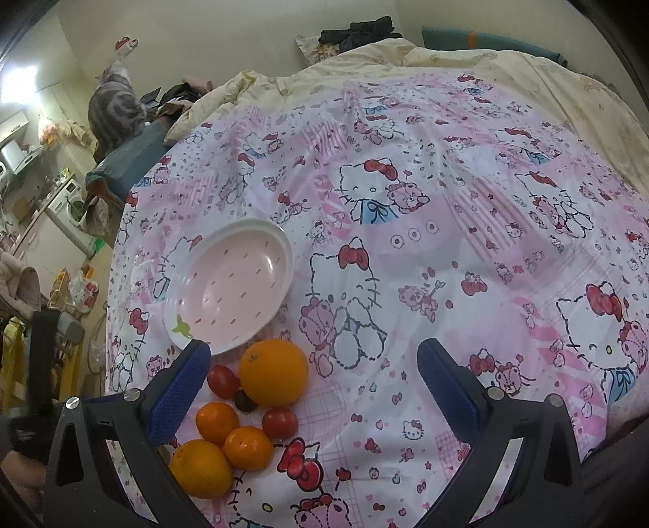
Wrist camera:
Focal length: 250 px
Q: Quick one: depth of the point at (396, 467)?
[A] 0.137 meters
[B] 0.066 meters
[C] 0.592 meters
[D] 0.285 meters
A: A
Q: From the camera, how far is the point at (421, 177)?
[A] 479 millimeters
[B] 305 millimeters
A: B
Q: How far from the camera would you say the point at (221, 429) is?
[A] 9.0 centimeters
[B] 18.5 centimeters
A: B
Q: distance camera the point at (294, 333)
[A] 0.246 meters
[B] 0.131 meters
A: A
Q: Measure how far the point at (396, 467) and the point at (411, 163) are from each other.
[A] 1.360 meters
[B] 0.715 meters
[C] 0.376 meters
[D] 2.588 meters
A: C
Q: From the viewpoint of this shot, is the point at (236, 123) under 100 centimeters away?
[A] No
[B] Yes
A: B
